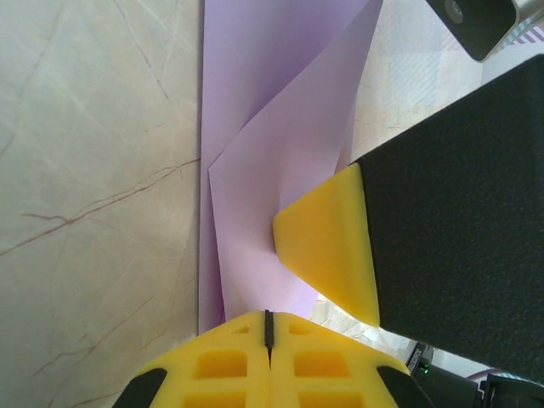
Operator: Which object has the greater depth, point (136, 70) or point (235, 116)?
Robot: point (235, 116)
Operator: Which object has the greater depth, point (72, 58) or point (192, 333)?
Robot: point (192, 333)
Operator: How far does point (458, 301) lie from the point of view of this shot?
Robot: 6.3 centimeters
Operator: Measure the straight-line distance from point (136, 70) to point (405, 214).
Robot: 6.4 centimeters
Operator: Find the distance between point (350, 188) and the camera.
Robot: 7.3 centimeters
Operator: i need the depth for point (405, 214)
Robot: 6.7 centimeters
